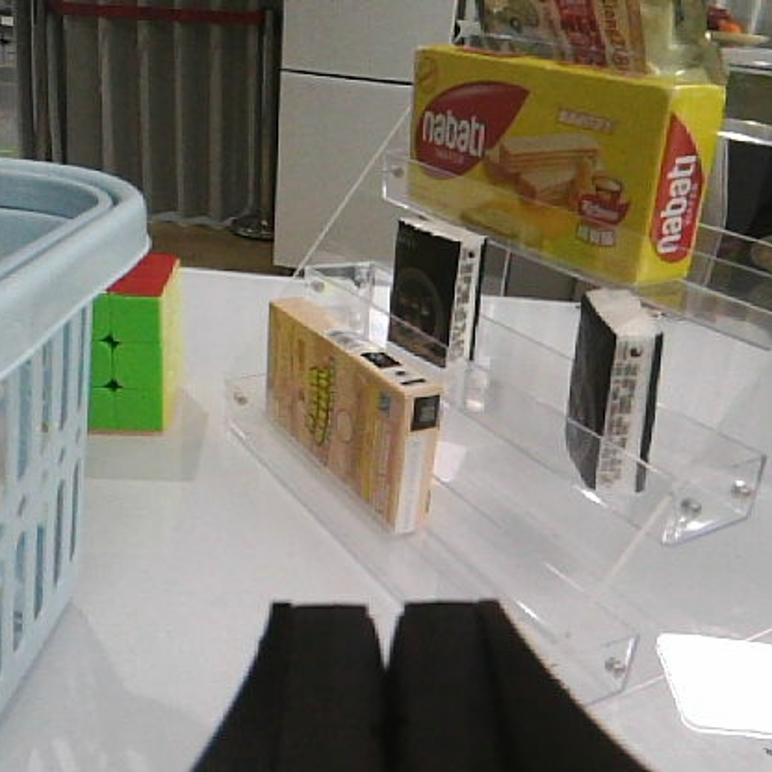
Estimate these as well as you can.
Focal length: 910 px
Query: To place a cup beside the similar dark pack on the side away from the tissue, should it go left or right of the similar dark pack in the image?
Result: Left.
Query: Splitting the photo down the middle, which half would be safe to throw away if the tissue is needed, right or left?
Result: Left.
